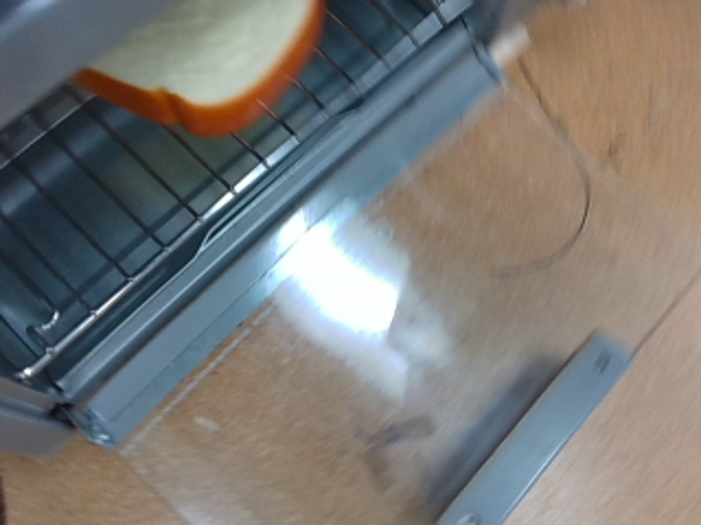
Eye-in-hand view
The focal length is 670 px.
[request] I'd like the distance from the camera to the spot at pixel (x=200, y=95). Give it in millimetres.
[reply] About 269 millimetres from the camera.
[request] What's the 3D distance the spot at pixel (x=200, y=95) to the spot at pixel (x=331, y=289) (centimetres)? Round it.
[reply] Close to 16 centimetres.
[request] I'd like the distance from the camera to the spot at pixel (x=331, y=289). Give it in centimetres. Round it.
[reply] 40 centimetres, roughly.
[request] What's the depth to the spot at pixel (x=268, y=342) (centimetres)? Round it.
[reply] I'd estimate 39 centimetres.
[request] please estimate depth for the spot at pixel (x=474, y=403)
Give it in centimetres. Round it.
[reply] Roughly 38 centimetres.
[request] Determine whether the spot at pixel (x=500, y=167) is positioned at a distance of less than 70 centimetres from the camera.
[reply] Yes.
